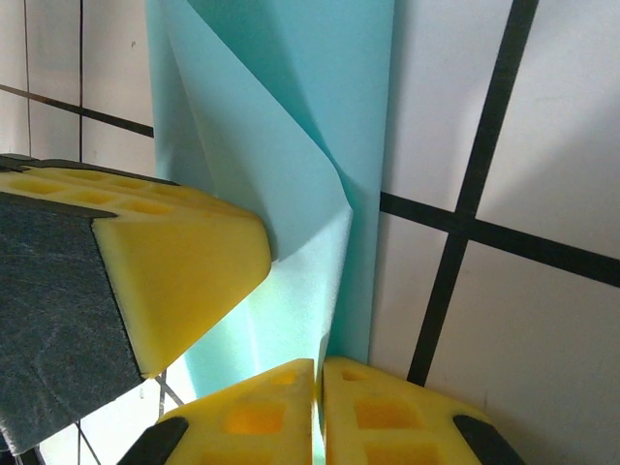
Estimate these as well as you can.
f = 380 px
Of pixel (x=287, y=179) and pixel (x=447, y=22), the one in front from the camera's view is pixel (x=447, y=22).
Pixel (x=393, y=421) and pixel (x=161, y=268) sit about 5.4 centimeters from each other.
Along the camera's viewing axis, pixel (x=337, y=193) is 8.3 centimeters out.
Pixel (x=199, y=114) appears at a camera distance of 10.8 centimeters.
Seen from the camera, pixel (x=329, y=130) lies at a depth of 8.4 centimeters.
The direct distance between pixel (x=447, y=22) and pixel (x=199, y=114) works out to 6.8 centimeters.
